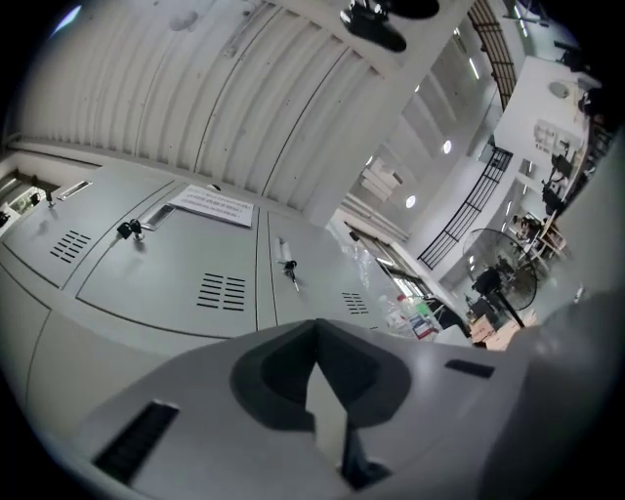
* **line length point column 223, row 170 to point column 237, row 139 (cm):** 32.6
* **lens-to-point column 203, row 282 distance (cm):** 18.2
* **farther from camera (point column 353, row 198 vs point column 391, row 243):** point column 391, row 243
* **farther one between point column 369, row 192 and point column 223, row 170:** point column 369, row 192
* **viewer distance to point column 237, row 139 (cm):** 105.0
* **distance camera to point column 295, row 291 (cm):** 26.6
